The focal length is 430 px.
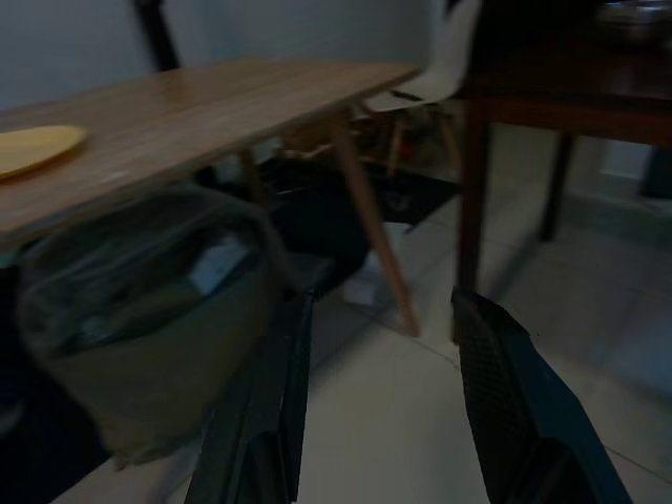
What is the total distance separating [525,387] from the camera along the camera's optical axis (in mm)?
72

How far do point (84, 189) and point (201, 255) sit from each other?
350 millimetres

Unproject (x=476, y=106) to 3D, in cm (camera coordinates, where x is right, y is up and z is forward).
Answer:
(25.0, 24.9, 76.0)

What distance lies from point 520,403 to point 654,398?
1.074 metres

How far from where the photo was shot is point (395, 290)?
41.25 inches

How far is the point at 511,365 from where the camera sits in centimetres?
7.6

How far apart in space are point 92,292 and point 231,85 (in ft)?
1.655

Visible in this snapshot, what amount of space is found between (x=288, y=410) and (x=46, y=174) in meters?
0.627

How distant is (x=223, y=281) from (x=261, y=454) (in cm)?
81.6

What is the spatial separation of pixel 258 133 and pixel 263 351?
1.900 ft

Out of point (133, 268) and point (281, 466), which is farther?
point (133, 268)

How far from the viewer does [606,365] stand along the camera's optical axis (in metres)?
0.970

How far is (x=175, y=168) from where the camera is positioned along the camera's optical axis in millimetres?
546

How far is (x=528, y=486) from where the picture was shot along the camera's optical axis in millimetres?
70

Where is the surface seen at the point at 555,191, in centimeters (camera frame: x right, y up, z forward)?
(68.3, 16.8, 131.8)

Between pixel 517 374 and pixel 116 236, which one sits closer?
pixel 517 374

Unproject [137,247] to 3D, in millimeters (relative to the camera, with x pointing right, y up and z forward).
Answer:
(-416, -4, 884)

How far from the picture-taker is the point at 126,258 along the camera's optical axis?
0.861 m

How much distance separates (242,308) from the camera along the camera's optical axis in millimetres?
888

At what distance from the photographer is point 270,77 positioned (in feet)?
3.026

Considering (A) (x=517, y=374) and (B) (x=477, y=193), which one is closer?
(A) (x=517, y=374)
